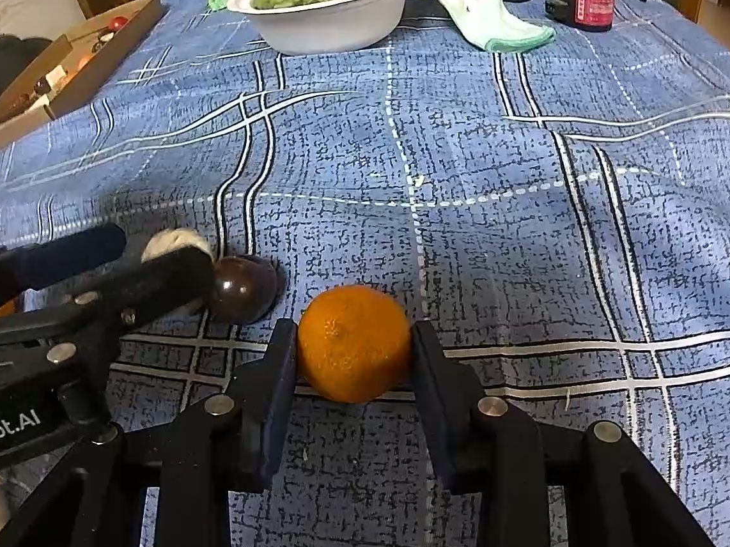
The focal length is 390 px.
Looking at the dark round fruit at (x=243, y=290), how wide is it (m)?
around 0.024 m

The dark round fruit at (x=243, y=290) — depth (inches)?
around 5.2 in

